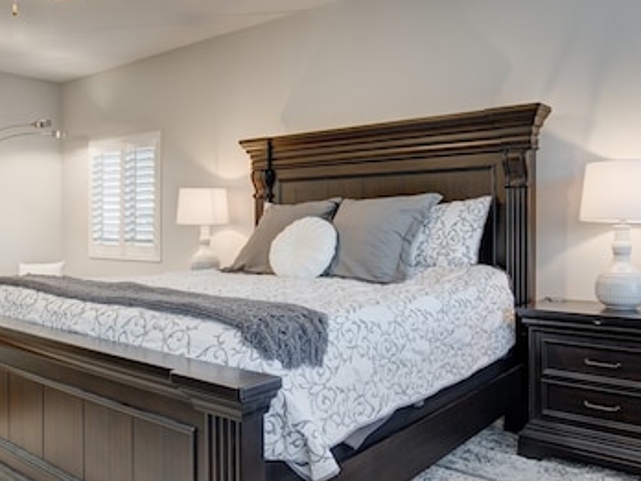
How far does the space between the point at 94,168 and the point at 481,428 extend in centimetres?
498

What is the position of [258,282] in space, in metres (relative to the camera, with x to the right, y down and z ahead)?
(-0.32, 0.22, 3.17)

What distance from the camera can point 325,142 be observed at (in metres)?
4.24

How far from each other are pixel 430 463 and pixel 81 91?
5.65 m

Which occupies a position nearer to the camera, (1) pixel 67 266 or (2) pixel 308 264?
(2) pixel 308 264

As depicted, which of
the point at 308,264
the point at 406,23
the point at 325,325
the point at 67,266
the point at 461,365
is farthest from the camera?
the point at 67,266

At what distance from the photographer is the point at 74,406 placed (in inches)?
88.5

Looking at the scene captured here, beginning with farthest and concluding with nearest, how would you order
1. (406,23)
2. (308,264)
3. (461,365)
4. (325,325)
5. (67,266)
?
1. (67,266)
2. (406,23)
3. (308,264)
4. (461,365)
5. (325,325)

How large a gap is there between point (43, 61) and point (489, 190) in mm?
4617

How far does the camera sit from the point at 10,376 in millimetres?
2547

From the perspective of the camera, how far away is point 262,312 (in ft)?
6.52

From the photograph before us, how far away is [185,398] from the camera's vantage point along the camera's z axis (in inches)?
70.7

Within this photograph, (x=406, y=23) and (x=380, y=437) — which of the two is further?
(x=406, y=23)

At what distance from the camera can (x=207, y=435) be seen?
5.73 ft

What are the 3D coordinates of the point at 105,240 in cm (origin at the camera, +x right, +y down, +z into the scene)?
(-222, 0, 637)

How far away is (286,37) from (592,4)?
2.24 metres

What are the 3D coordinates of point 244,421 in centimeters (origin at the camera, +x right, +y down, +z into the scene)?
(-21, 48, 166)

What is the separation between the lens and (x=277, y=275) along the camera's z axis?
349 centimetres

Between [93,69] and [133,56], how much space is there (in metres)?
0.70

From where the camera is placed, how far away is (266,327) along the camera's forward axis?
73.0 inches

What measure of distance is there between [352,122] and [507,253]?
1527mm

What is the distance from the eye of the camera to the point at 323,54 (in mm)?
4548

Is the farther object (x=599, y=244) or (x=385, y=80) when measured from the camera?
(x=385, y=80)
